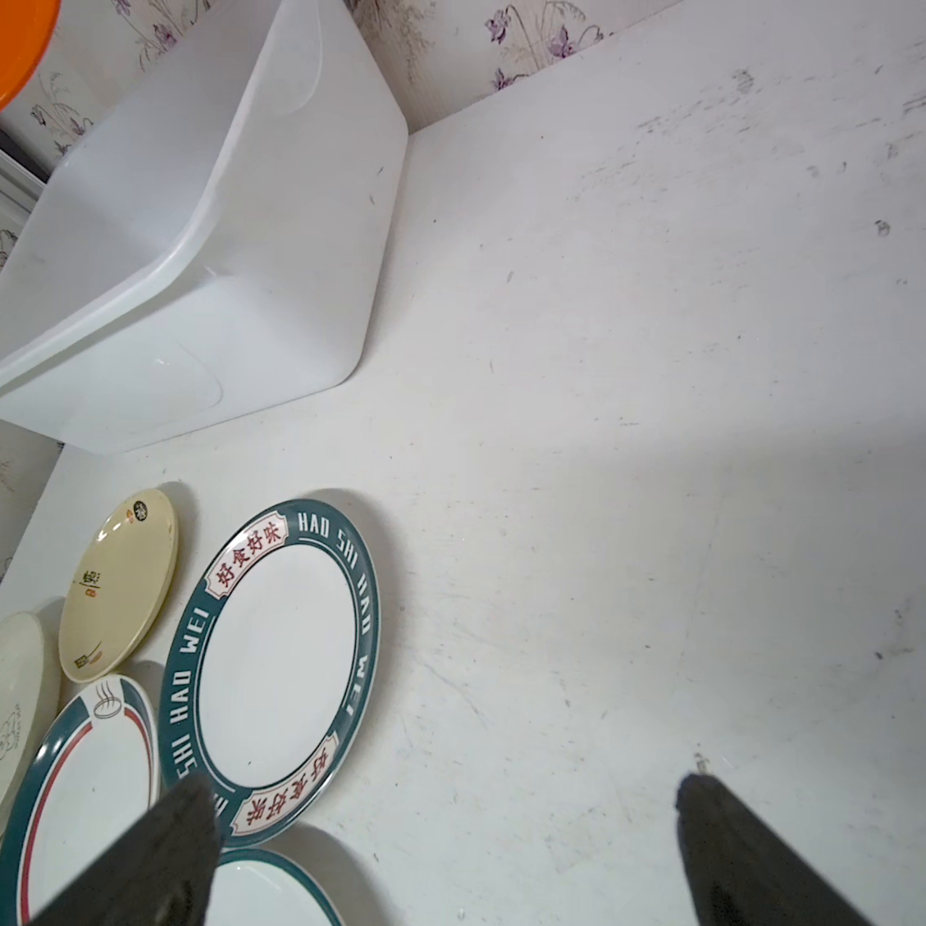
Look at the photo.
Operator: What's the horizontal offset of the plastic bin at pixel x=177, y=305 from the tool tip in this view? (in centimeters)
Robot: 15 cm to the left, roughly.
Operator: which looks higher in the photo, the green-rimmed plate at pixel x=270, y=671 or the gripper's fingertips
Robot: The green-rimmed plate at pixel x=270, y=671 is higher in the photo.
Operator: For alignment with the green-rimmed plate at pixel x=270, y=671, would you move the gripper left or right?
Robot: Left, judging by the image.
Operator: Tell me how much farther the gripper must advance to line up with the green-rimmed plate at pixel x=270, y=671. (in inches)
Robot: Roughly 7 in.
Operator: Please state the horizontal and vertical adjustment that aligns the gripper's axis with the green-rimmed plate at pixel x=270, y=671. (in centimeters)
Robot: Shift 10 cm to the left and 15 cm down.
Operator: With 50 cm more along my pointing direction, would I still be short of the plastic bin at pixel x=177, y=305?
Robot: Nope
